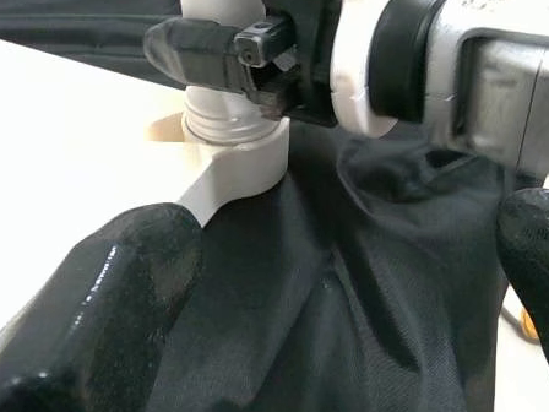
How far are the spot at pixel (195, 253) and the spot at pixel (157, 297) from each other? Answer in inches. 0.7 inches.
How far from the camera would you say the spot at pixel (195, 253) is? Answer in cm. 9.6 centimeters.
